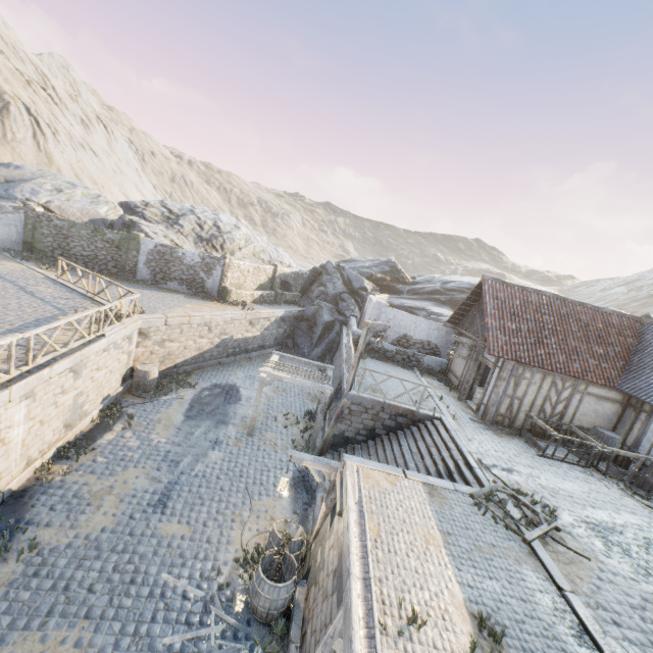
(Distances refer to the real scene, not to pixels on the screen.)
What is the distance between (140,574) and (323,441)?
7.49 meters

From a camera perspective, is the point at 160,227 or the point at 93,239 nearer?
the point at 93,239

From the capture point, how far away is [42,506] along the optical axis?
8.74m

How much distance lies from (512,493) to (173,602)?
882 cm

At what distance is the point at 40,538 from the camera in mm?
7957

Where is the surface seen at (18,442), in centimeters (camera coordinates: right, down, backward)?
(-828, 312, -879)

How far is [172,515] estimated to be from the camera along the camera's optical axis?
950 centimetres

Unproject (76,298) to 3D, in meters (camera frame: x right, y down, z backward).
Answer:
(-12.07, -1.35, -15.73)

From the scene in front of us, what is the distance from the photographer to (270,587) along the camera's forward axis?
7230 millimetres

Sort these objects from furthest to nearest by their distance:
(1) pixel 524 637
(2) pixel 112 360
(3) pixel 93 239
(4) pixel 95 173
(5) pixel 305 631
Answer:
1. (4) pixel 95 173
2. (3) pixel 93 239
3. (2) pixel 112 360
4. (5) pixel 305 631
5. (1) pixel 524 637

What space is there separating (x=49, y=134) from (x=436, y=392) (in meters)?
58.6

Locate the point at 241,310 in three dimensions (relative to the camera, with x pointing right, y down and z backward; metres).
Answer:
(-5.68, -1.05, -21.75)

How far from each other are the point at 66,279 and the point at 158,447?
42.4ft

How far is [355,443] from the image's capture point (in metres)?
13.8

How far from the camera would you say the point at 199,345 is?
1898 centimetres

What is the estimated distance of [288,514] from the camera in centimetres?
1064

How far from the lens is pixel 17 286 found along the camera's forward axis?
15.2 m

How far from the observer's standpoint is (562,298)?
15438mm

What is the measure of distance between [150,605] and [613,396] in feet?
56.3

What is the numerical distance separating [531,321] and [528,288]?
6.51ft

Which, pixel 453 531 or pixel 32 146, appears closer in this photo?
pixel 453 531

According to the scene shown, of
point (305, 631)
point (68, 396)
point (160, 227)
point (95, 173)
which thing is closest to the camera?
point (305, 631)
